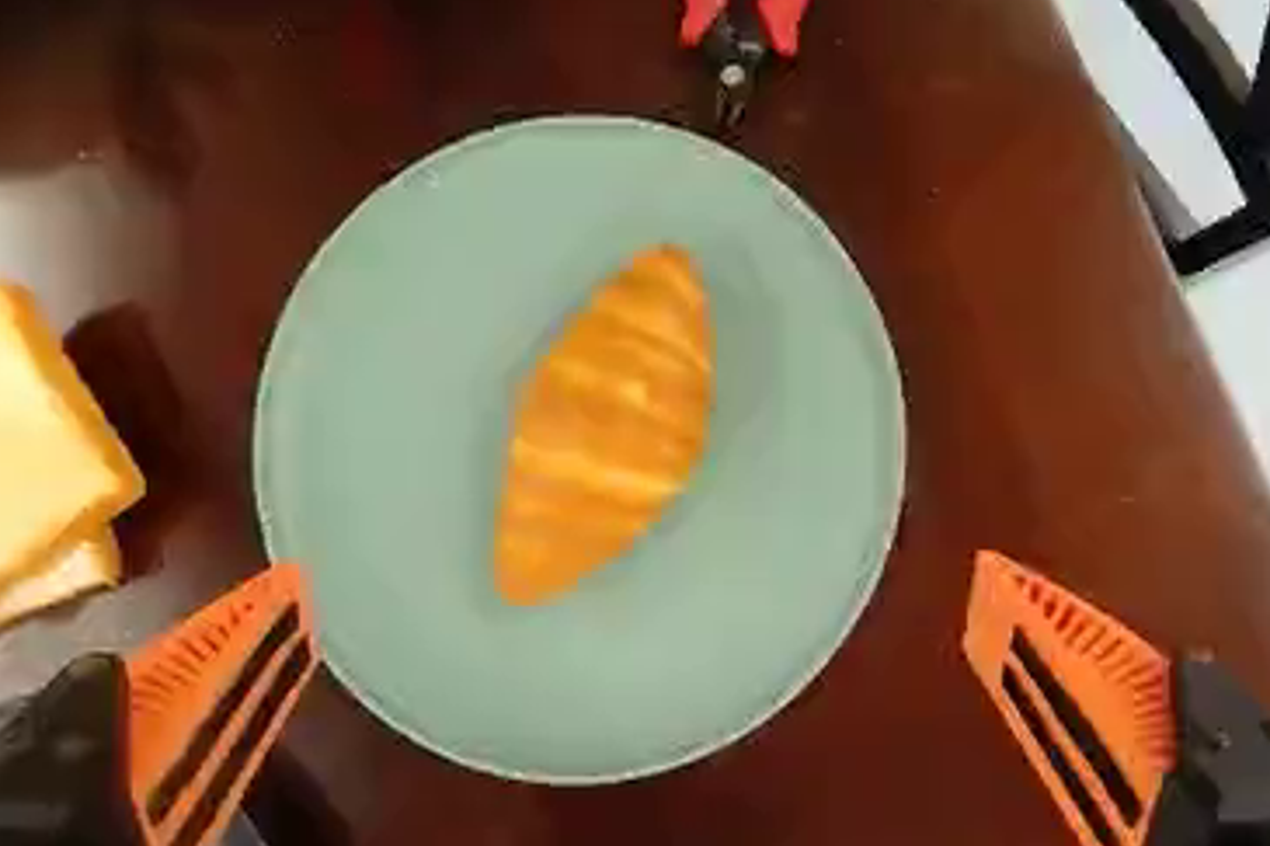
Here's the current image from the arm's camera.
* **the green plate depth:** 34.4 cm
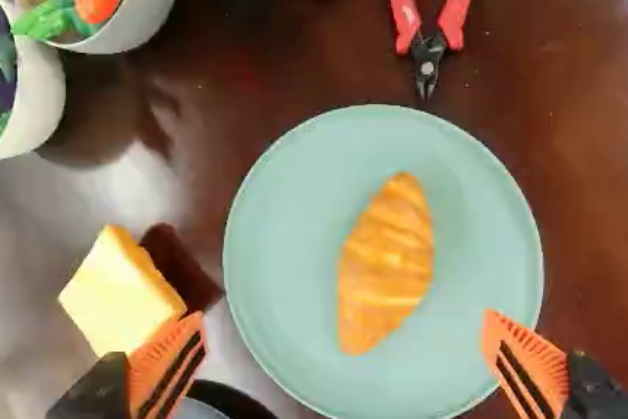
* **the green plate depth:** 29.5 cm
